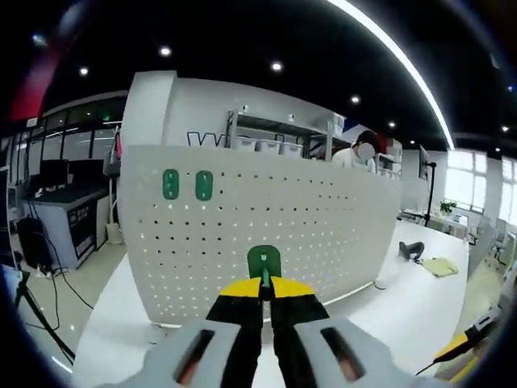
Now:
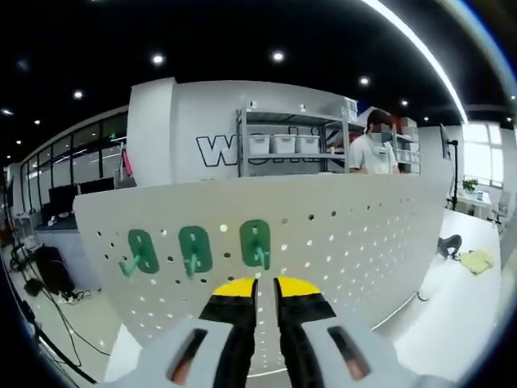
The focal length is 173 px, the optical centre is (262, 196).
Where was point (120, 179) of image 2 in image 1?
[110, 161]
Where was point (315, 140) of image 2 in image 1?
[299, 149]
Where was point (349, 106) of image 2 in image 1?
[337, 122]
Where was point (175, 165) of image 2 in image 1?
hidden
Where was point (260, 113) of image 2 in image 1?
[251, 117]
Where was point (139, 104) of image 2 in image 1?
[139, 91]
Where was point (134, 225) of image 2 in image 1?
[170, 165]
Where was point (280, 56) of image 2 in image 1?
[278, 67]
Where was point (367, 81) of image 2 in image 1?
[357, 100]
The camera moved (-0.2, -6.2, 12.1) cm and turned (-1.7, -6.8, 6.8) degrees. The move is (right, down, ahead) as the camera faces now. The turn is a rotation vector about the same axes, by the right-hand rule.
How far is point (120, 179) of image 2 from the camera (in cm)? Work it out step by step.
Match in image 1: (110, 161)
Lens distortion: too large to triangulate
Depth by eye ≈ 169.1 cm
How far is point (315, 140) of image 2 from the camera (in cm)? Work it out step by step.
Match in image 1: (299, 149)
Lens distortion: small
With the camera's turn undone = (299, 149) rotated by (1.7, 6.8, -6.8) degrees = (315, 136)
Parallax in y = 136 - 140 = -4 px, too small to triangulate
Depth by eye ≈ 214.2 cm
